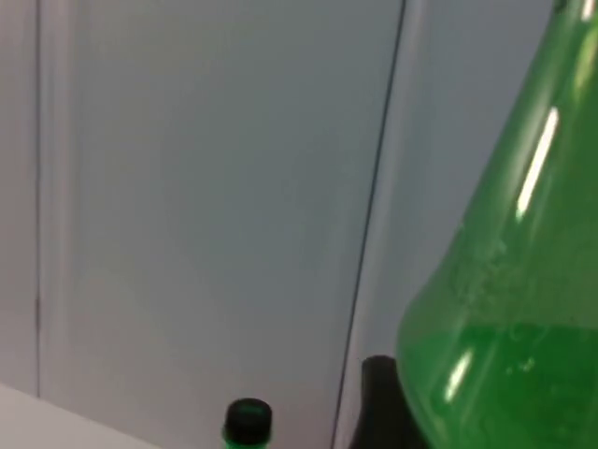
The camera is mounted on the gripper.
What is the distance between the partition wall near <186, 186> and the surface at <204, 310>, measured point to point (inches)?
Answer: approximately 5.2 in
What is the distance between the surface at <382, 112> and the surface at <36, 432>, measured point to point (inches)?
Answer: approximately 21.7 in
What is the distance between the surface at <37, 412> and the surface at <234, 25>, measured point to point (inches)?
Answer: approximately 21.0 in
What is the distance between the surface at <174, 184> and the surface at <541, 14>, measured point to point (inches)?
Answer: approximately 14.2 in
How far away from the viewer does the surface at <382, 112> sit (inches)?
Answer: approximately 19.1 in
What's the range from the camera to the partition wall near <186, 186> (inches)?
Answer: approximately 22.7 in
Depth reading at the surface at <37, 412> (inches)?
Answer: approximately 28.5 in
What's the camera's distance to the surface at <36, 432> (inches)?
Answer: approximately 27.1 in
